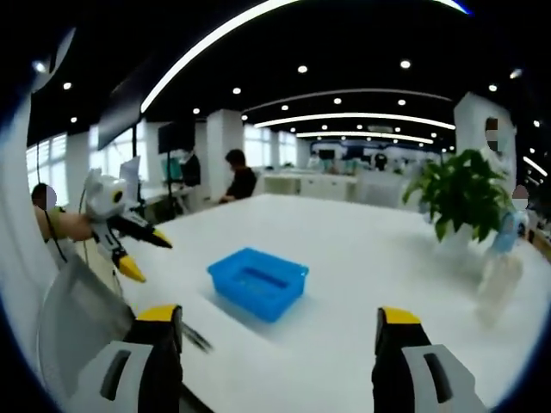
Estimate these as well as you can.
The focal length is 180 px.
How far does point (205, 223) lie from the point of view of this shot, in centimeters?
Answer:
It's roughly 78.0 cm from the lens.
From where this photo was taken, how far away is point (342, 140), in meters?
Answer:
About 4.867 m.
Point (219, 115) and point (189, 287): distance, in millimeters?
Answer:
It's about 4081 mm.
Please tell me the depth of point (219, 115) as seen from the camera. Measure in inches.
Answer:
134.8 in or so.
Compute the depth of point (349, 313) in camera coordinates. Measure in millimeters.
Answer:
About 277 mm.
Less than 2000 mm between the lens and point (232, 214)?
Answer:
Yes
